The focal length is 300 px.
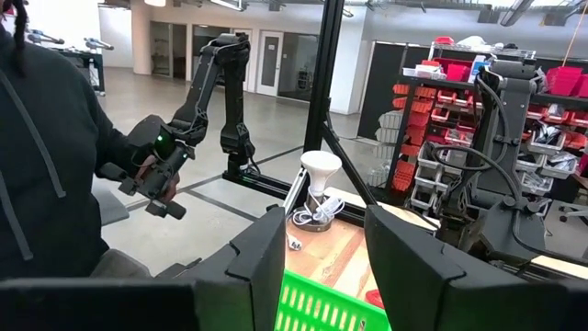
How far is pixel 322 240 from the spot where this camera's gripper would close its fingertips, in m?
0.57

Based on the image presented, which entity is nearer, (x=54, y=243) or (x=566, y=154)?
(x=54, y=243)

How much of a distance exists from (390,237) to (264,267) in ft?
0.12

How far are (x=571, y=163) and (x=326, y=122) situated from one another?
1880mm

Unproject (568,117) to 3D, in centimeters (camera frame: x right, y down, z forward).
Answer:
(157.7, -28.8, 169.1)

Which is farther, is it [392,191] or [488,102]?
[392,191]

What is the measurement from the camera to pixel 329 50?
0.67 meters

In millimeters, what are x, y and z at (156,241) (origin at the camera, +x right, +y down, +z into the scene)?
(-910, 487, 1932)

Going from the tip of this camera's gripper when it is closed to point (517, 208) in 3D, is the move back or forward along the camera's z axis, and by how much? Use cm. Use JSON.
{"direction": "forward", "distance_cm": 23.5}

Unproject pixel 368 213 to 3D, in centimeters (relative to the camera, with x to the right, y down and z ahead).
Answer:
(2.5, 1.6, 10.2)

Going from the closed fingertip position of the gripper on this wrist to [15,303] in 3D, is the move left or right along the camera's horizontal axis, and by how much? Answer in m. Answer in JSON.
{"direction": "left", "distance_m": 0.044}

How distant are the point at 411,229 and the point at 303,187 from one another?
67.7cm

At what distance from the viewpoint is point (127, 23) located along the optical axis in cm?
528.7

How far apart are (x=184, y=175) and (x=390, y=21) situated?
4.08 meters

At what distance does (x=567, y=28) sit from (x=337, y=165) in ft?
16.09

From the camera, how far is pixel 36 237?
497mm

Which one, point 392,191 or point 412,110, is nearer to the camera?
point 412,110

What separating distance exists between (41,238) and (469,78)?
2488 millimetres

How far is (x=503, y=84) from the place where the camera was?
45.2 centimetres

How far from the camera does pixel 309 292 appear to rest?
0.23 m

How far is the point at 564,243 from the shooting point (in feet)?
8.35

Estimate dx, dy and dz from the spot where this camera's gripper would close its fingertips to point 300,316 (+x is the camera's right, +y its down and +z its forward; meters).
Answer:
(-0.006, 0.101, 0.127)

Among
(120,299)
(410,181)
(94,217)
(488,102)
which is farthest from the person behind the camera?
(410,181)

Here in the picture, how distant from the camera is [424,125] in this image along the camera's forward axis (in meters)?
2.42

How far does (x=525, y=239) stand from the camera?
1.077 ft

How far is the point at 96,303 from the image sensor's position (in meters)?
0.04

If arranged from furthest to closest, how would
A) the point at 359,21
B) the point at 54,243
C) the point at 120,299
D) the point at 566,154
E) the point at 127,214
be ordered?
1. the point at 359,21
2. the point at 566,154
3. the point at 127,214
4. the point at 54,243
5. the point at 120,299
